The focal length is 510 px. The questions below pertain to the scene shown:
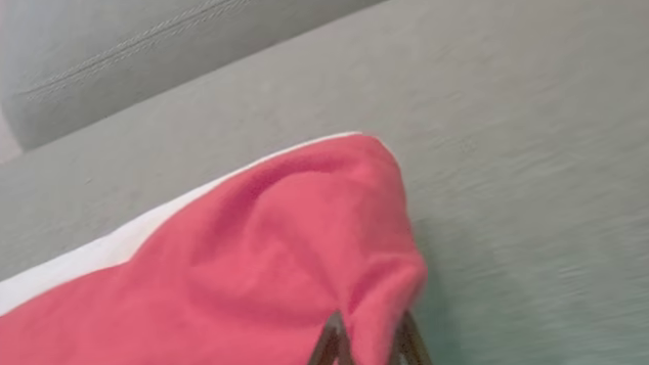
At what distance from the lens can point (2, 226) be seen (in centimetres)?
26.3

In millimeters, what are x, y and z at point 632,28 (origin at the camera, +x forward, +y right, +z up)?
(198, 118, 59)

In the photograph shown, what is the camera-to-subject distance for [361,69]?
0.239 meters

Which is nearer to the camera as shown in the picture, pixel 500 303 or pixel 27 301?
pixel 500 303

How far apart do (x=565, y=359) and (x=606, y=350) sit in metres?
0.011

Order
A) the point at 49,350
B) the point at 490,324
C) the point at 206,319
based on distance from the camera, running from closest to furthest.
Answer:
the point at 490,324
the point at 206,319
the point at 49,350

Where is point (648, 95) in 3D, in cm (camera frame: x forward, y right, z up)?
(17.4, 11.2, 3.0)

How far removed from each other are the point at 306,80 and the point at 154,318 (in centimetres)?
12.9

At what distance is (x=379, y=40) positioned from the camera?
0.248m

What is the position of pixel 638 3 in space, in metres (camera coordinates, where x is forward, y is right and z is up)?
(0.206, 0.124, 0.071)

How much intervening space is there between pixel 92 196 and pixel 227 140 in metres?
0.072

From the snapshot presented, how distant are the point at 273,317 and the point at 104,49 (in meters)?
0.341

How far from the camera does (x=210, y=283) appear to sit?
0.164 meters

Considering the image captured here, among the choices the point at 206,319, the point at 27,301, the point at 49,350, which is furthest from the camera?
the point at 27,301

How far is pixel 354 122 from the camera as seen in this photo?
0.216 metres

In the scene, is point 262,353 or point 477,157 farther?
point 477,157

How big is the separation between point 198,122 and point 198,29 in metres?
0.172

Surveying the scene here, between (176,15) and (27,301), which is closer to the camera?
(27,301)

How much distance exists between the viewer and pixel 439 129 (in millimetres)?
197

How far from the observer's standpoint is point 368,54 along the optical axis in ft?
0.799

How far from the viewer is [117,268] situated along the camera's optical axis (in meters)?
0.202

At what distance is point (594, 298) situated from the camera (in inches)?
5.40

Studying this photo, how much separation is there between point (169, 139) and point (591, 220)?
0.193 m
